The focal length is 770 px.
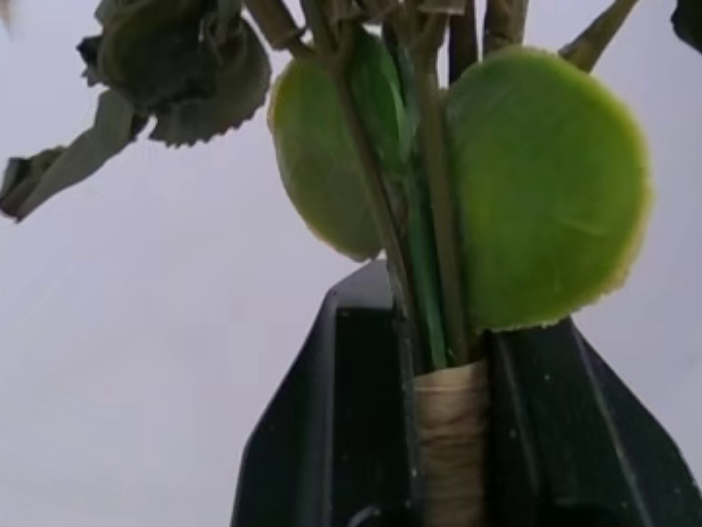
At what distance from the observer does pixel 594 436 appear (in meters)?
0.07

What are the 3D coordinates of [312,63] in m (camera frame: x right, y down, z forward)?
(-0.004, -0.022, 0.082)

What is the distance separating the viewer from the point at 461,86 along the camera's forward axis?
0.08 meters

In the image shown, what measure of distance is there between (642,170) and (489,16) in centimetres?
2.3

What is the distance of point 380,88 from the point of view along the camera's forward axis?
78 mm

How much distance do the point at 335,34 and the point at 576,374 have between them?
0.139 feet

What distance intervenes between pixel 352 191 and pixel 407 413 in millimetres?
25

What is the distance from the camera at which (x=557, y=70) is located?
7.2cm

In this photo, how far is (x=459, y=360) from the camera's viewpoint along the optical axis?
77mm

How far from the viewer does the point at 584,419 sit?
2.74 inches

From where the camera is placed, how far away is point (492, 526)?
0.07 meters

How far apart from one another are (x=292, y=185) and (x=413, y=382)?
2.7 cm

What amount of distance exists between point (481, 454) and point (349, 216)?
0.091ft

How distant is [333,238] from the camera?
0.08 meters

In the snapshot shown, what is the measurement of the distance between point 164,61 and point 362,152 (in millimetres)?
42

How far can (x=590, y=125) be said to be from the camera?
0.07m

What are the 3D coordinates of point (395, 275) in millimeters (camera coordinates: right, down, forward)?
(5, 1, 80)

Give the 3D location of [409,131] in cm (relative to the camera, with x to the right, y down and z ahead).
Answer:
(0.6, -1.4, 7.8)
